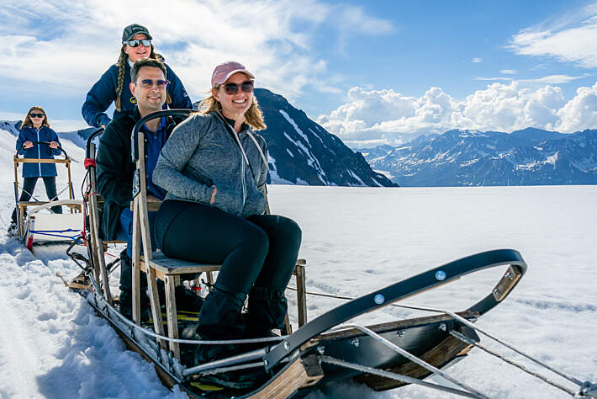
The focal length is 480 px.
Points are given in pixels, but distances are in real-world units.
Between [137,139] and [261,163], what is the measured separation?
0.81 meters

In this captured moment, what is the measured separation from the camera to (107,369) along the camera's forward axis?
9.80ft

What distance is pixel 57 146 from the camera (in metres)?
8.78

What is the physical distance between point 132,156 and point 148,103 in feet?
2.15

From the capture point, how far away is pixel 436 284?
1.56 metres

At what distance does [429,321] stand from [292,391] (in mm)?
705

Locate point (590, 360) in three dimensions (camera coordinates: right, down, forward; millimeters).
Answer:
(1917, 1064, 3340)

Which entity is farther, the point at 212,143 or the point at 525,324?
the point at 525,324

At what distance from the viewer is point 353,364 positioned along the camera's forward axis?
1.94 m

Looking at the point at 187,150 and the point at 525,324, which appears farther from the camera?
the point at 525,324

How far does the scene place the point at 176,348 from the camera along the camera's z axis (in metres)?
2.62

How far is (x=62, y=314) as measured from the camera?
13.2ft

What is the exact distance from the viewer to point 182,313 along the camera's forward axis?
386cm

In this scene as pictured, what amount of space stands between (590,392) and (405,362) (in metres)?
0.98

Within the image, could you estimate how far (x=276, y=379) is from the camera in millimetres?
1962

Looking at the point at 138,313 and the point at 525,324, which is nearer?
the point at 138,313

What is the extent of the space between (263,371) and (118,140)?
2.01 m

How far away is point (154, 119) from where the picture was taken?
11.2ft

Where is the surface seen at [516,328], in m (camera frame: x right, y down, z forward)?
(1.71, 1.02, 3.96)

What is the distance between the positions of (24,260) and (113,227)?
11.3 ft

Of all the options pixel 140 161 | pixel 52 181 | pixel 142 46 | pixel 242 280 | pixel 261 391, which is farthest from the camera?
pixel 52 181

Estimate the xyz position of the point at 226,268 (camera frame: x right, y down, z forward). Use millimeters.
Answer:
(-375, 359, 2467)

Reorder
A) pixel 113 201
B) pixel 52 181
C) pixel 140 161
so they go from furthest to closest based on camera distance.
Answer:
pixel 52 181 > pixel 113 201 > pixel 140 161
